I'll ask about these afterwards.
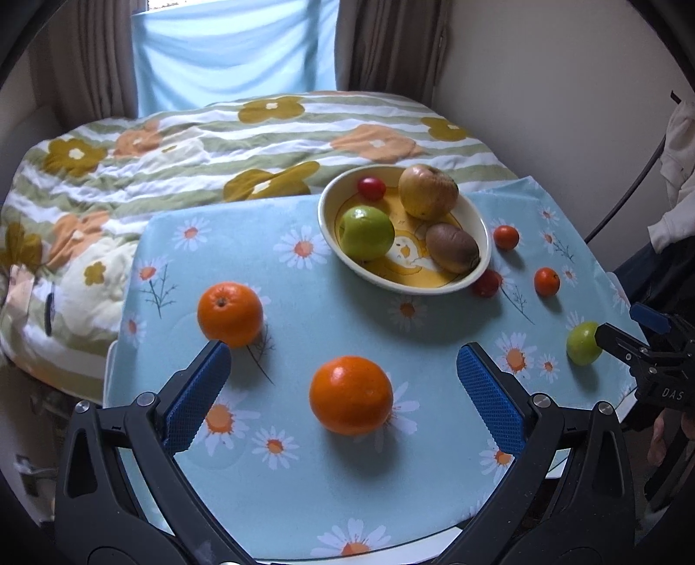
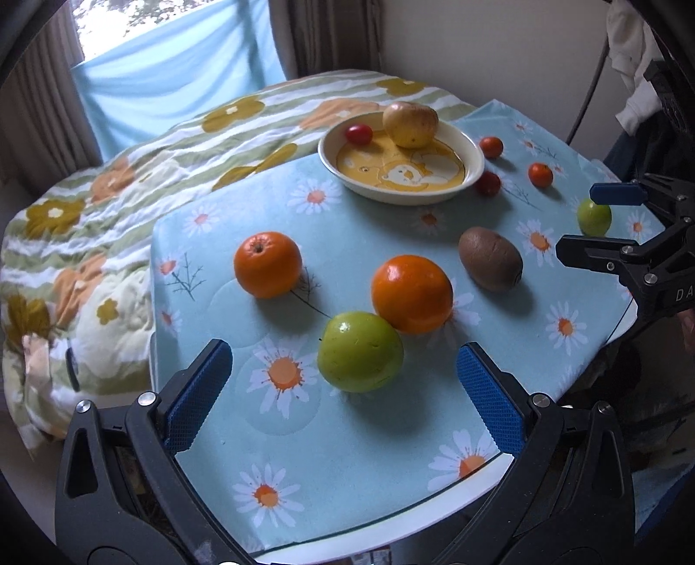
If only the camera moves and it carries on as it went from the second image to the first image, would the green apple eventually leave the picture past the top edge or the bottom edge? the top edge
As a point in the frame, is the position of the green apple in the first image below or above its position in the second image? above
